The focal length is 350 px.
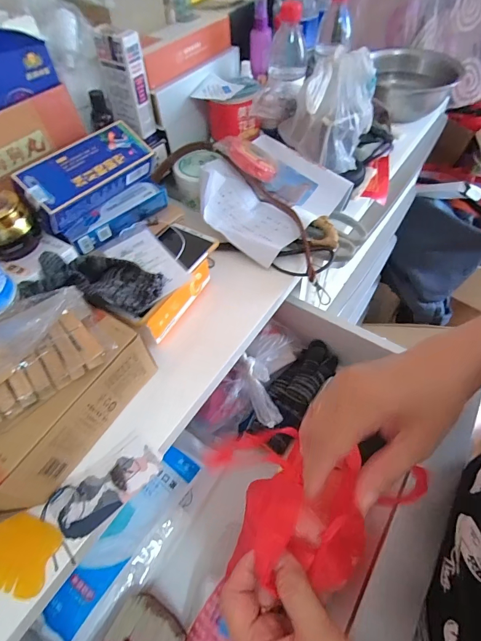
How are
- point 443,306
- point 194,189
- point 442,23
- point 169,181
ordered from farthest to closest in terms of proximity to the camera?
1. point 443,306
2. point 442,23
3. point 169,181
4. point 194,189

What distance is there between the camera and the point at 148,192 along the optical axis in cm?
45.3

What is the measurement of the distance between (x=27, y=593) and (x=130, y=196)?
0.418 metres

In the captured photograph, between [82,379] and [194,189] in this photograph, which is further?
[194,189]

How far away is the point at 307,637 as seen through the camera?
205 millimetres

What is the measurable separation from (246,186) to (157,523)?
0.477 m

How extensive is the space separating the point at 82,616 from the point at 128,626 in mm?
48

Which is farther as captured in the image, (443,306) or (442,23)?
(443,306)

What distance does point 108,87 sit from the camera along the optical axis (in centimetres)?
47.9

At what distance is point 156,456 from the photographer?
0.347 m

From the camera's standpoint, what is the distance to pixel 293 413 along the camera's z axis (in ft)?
1.627

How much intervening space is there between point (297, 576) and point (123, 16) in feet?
2.083

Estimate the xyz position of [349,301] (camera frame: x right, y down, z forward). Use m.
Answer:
(0.330, -0.057, 1.053)

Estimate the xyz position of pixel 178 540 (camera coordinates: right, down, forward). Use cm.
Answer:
(-7.6, 27.0, 42.7)

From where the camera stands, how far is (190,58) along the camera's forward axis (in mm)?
530

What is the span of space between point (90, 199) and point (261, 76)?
1.280 feet

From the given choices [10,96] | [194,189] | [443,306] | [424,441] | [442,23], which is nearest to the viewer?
[424,441]

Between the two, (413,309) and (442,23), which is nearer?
(442,23)

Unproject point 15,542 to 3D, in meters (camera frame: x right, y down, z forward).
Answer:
(-0.200, 0.197, 0.309)

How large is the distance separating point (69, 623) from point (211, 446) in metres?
0.229

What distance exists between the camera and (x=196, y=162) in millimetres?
546

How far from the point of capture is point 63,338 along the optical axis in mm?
310

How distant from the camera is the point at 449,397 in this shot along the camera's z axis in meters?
0.234
